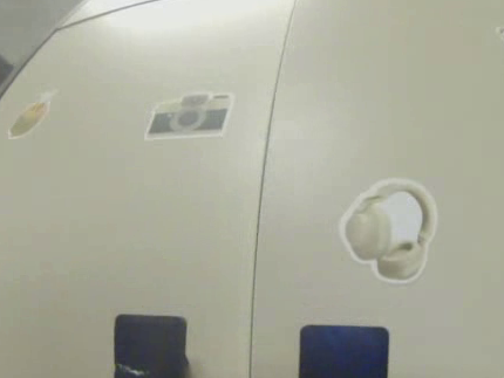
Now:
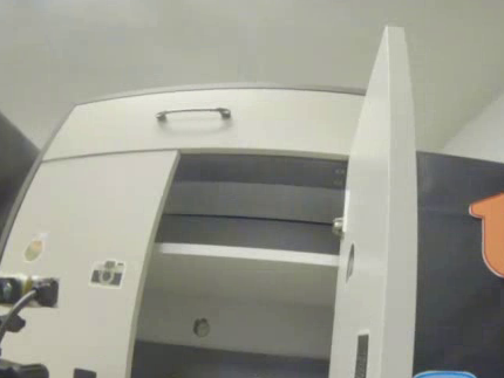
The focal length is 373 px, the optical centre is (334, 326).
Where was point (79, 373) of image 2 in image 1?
[134, 328]
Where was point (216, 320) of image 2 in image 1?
hidden
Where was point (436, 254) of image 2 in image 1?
out of view
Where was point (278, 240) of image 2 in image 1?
hidden
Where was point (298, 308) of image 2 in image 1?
hidden
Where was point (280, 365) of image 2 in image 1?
hidden
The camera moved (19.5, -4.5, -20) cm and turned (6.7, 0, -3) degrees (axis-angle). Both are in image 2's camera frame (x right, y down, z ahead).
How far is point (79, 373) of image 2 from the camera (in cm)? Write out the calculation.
Match in image 1: (134, 328)
Lens distortion: too large to triangulate
Depth: about 33.0 cm
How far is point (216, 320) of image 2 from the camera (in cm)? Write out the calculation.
Match in image 1: hidden, so can't triangulate
Depth: about 68.6 cm
